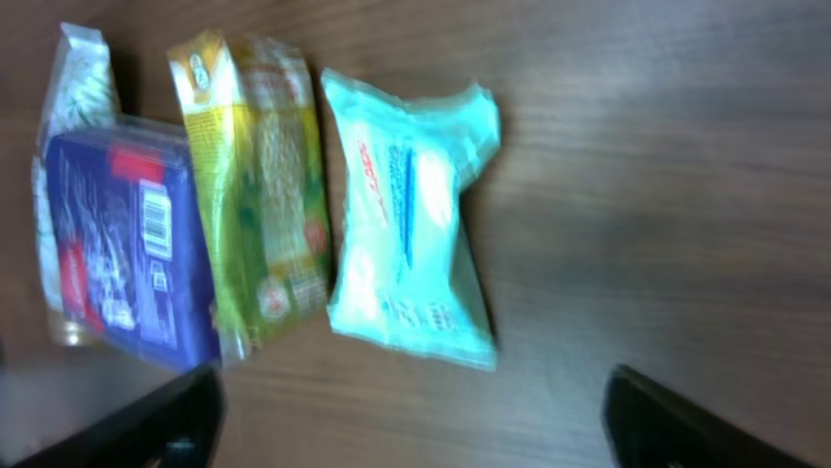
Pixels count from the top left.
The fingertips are 11.5 centimetres off the table.
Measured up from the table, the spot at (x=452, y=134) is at 3.2 centimetres.
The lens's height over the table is 19.1 centimetres.
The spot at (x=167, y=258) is 5.5 centimetres above the table.
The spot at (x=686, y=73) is 0.0 centimetres above the table.
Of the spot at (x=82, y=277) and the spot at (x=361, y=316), the spot at (x=82, y=277) is higher.
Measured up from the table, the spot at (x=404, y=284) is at 3.1 centimetres.
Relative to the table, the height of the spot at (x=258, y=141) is 4.7 centimetres.
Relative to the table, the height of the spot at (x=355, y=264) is 2.7 centimetres.
